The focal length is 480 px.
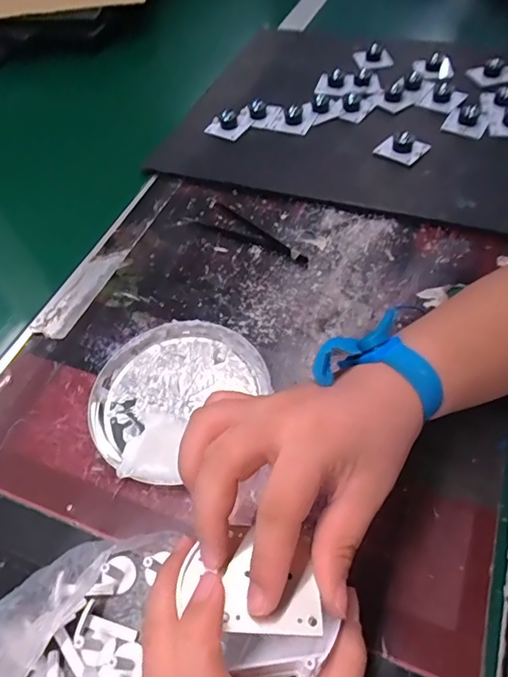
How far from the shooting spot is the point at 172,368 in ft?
1.229

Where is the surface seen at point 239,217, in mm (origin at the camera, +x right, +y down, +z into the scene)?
(-14, -118, 468)

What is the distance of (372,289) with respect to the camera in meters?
0.407

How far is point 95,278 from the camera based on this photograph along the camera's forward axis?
0.438 metres

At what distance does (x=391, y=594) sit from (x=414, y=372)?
13.2 centimetres

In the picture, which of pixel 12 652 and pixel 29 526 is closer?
pixel 12 652

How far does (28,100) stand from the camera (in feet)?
2.496

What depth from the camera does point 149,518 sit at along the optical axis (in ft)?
1.010

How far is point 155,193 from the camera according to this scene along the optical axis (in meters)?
0.504

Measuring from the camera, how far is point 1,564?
298mm

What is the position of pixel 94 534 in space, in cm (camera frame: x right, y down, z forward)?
(-10.1, 12.3, 30.4)

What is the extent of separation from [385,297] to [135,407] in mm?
218

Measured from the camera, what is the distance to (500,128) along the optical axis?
1.669 feet

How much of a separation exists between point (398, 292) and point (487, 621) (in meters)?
0.238

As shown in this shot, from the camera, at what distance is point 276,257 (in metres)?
0.436

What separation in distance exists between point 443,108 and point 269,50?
30.9 centimetres

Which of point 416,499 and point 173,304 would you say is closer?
point 416,499

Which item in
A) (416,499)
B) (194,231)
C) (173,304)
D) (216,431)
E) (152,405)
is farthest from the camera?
(194,231)

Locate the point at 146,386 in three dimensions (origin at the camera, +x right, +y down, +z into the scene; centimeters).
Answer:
(-8.1, 3.7, 36.6)

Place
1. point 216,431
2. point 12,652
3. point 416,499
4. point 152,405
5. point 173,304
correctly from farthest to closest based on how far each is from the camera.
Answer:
point 173,304, point 152,405, point 416,499, point 12,652, point 216,431

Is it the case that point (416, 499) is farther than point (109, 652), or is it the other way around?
point (416, 499)

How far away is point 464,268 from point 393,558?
24.6 centimetres

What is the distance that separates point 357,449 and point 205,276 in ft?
0.865
